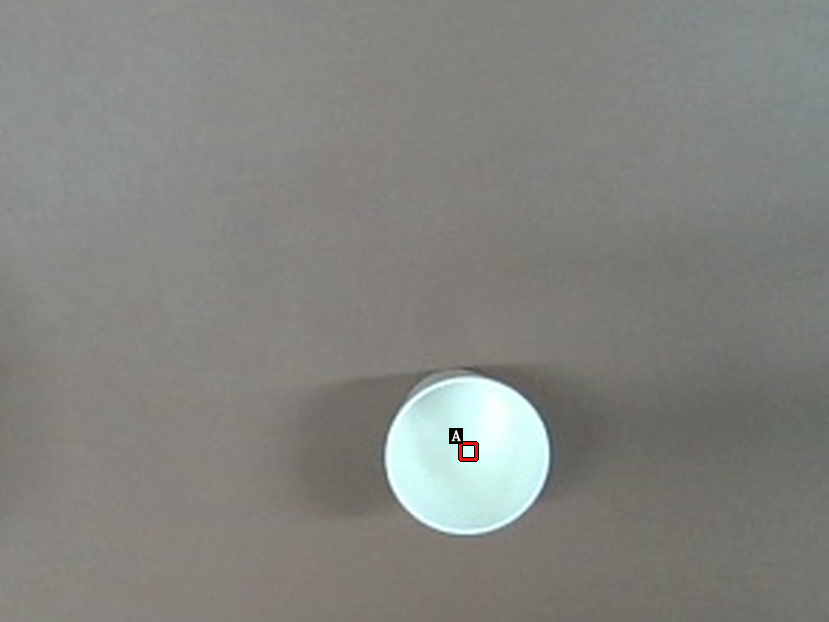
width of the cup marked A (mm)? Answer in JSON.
{"result_mm": 77}
